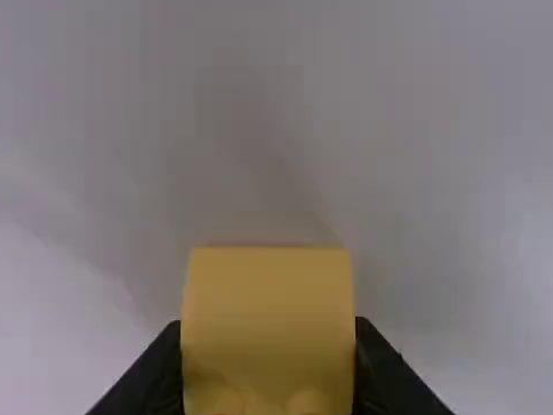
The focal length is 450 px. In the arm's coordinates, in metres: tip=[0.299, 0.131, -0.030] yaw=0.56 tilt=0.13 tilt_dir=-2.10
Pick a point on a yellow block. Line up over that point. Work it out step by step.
Yellow block: pixel (267, 325)
Where the gripper would land: (272, 344)
Error right in the image ≈ 0.001 m
Error up in the image ≈ 0.016 m
Image right, in the arm's axes = (cos(yaw), sin(yaw)) = (cos(0.56), sin(0.56)) = (0.847, 0.531)
Image up, in the arm's axes = (-sin(yaw), cos(yaw)) = (-0.531, 0.847)
Move = error right × image right + error up × image up = 0.001 × (0.847, 0.531) + 0.016 × (-0.531, 0.847) = (-0.008, 0.014) m
New position = tip + move = (0.299, 0.131) + (-0.008, 0.014) = (0.291, 0.145) m
Length of the move = √((-0.008)² + 0.014²) = 0.016 m
Already lined up (within 0.02 m)? 0.016 < 0.02, so yes
